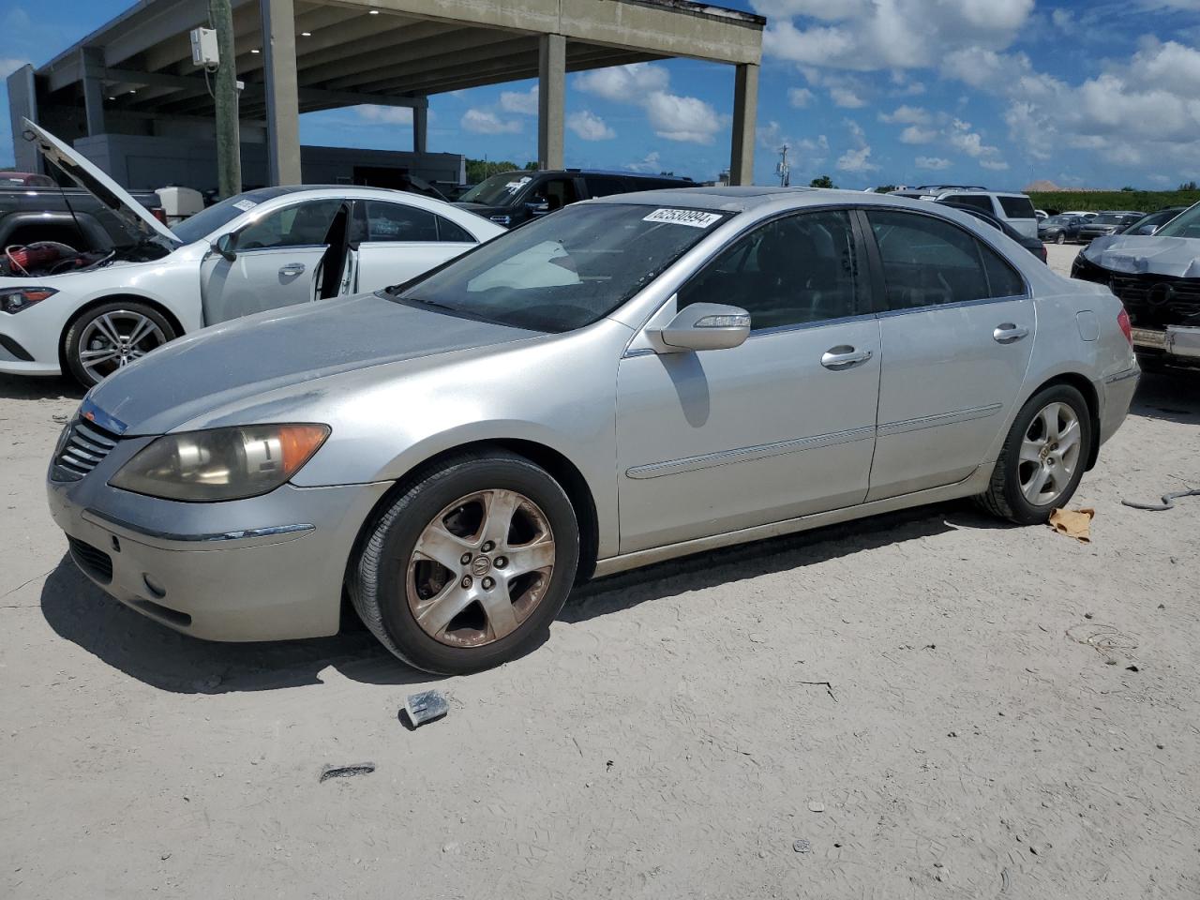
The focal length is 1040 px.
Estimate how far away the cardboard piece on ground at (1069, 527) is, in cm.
502.0
